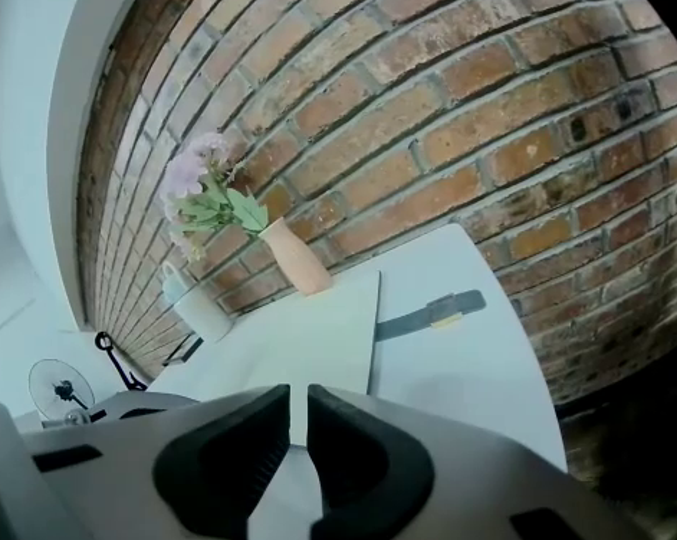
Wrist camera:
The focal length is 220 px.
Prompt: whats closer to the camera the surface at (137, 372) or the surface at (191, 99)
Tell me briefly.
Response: The surface at (191, 99), it seems.

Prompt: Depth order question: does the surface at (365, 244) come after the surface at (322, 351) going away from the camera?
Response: yes

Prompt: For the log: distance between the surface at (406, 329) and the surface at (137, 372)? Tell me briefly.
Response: Roughly 240.7 cm.

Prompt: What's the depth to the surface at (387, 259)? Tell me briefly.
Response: 30.7 cm or so.

